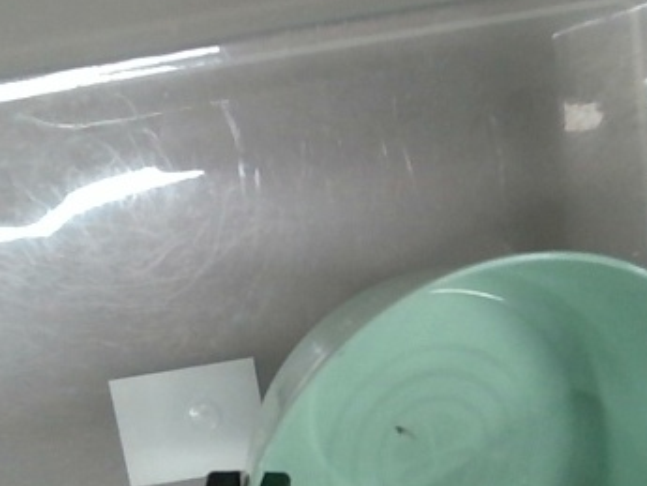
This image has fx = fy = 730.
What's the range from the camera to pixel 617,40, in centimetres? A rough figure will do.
approx. 21 cm
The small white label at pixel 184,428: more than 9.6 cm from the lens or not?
yes
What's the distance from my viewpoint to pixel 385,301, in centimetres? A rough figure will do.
approx. 16 cm
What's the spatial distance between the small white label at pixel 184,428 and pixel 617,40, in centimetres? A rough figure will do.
approx. 17 cm
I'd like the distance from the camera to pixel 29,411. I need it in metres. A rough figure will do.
approx. 0.22 m
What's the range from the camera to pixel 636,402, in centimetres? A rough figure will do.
approx. 18 cm
